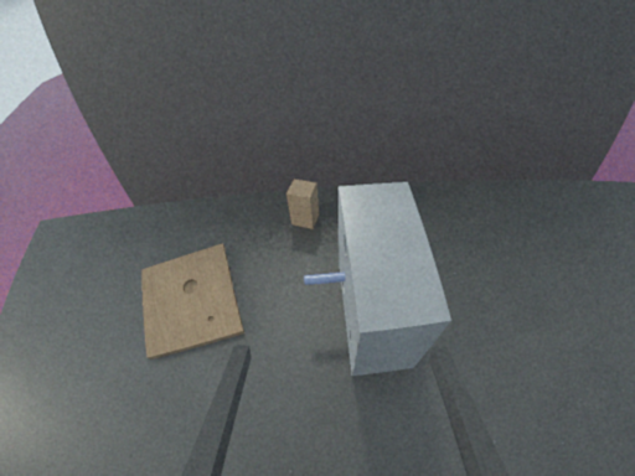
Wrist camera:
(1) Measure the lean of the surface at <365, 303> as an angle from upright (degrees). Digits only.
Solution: 90
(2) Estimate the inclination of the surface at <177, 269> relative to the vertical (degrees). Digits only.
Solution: 90
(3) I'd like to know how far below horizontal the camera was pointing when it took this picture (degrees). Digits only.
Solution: 53
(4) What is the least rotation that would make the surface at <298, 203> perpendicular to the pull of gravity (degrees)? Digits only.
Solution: 90
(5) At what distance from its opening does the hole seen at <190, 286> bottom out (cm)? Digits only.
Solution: 0.6
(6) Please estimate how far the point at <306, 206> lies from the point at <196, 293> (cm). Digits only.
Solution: 18.5
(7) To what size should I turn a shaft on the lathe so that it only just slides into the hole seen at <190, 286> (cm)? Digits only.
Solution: 2.2
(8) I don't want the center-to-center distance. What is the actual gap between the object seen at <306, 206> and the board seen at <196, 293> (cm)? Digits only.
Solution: 10.3
